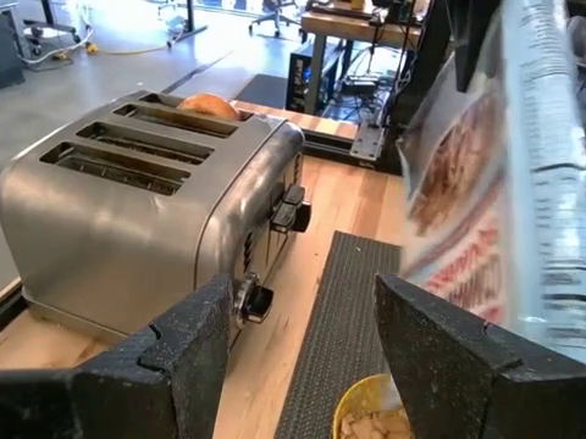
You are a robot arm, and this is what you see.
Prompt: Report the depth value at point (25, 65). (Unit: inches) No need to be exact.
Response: 124 in

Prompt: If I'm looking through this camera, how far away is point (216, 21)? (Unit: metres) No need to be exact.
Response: 4.89 m

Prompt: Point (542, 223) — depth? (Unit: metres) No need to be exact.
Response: 0.18 m

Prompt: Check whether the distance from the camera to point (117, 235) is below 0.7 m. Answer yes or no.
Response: Yes

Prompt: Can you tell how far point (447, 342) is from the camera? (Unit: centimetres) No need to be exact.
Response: 7 cm

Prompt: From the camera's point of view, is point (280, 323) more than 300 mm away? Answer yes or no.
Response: Yes

